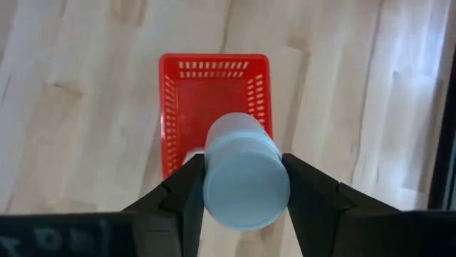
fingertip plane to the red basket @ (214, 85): 0.192 m.
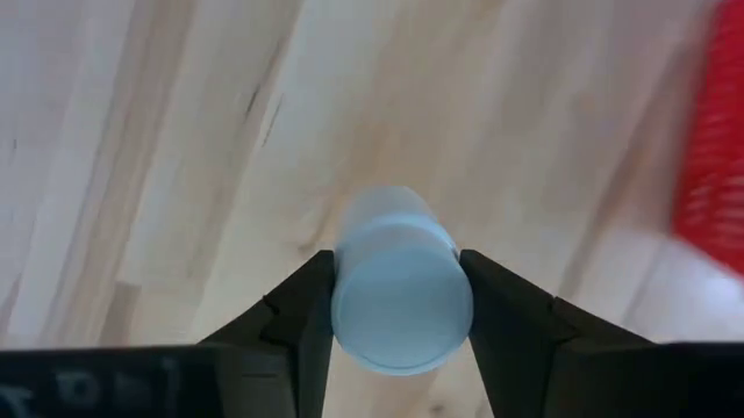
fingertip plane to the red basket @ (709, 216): 0.066 m.
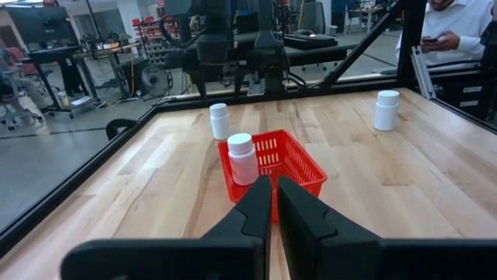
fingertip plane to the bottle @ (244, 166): 0.241 m.
